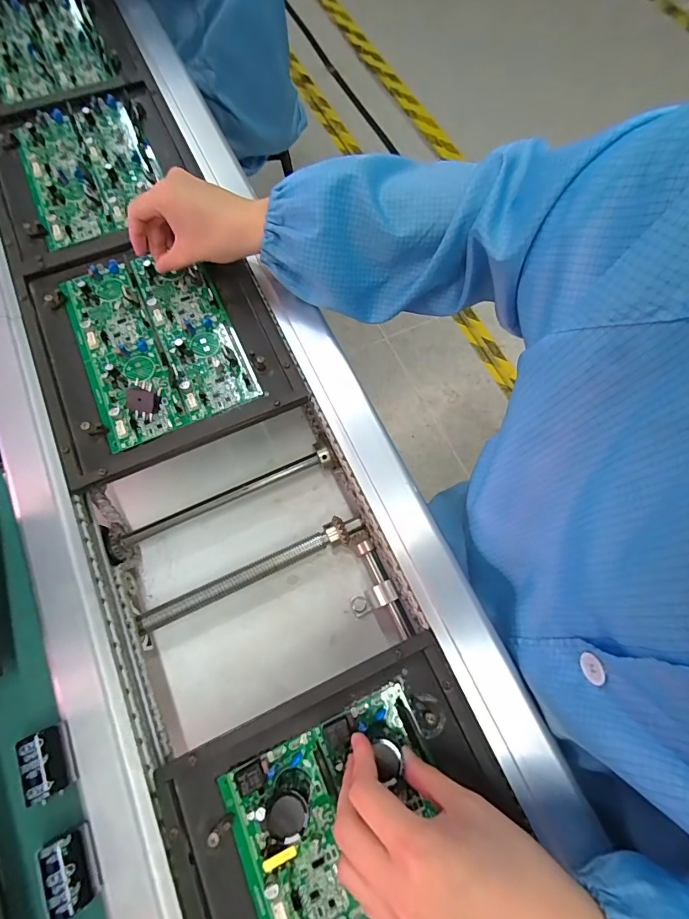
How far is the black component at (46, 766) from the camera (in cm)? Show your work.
Endpoints: (33, 734), (47, 800)
Actual span ≈ 4.8 cm
Span in pixels = √((47 - 33)² + (800 - 734)²) = 67 px
Focal length ≈ 420 px
Depth = focal length × actual span / span in pixels = 420 × 4.8 / 67 = 30.1 cm
